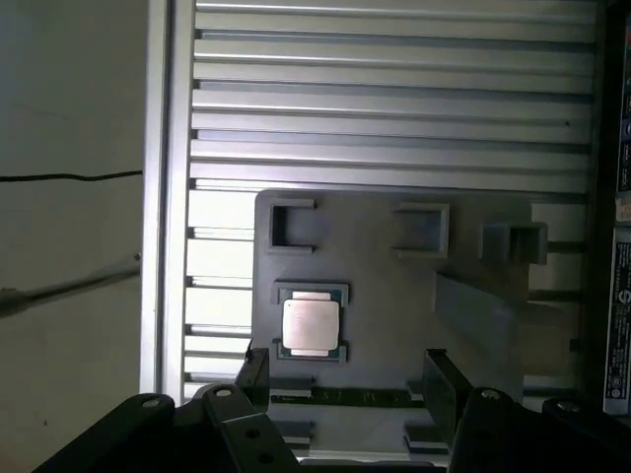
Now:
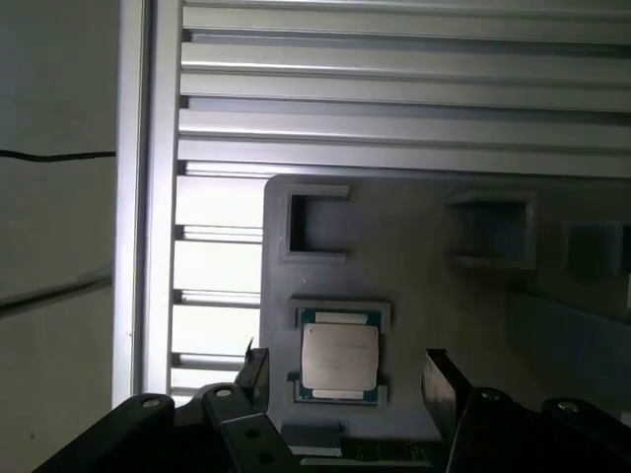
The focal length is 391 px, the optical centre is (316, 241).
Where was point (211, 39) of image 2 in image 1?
[216, 86]
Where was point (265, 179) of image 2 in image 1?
[255, 193]
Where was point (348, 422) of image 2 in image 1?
[318, 375]
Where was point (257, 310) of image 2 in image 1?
[250, 291]
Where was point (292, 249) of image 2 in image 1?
[274, 245]
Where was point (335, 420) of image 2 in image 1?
[308, 373]
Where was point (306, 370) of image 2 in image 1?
[285, 334]
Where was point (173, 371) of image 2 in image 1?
[186, 337]
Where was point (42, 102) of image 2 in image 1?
[54, 112]
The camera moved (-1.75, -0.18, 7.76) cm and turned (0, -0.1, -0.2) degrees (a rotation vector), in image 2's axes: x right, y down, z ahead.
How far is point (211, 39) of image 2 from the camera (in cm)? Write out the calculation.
Same point in image 1: (216, 86)
Lens distortion: small
Without the rotation = (216, 86) rotated by (0, 0.1, 0.2) degrees = (217, 86)
Shift in y = 86 - 39 = 47 px
Pixels from centre = 86 - 241 = -155 px
Depth = (focal length * move down - pixels from centre * move ahead) / shift = (391 * (-0.18) - (-155) * 7.76) / 47 = (-70.38 - (-1202.8)) / 47 = 1132.42 / 47 = 24.1 cm
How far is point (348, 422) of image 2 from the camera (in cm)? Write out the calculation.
Same point in image 1: (318, 375)
Lens distortion: small
Without the rotation = (318, 375) rotated by (0, 0.1, 0.2) degrees = (318, 375)
Shift in y = 375 - 422 = -47 px
Pixels from centre = 375 - 241 = 134 px
Depth = (focal length * move down - pixels from centre * move ahead) / shift = (391 * (-0.18) - 134 * 7.76) / (-47) = (-70.38 - 1039.84) / (-47) = -1110.22 / (-47) = 23.6 cm
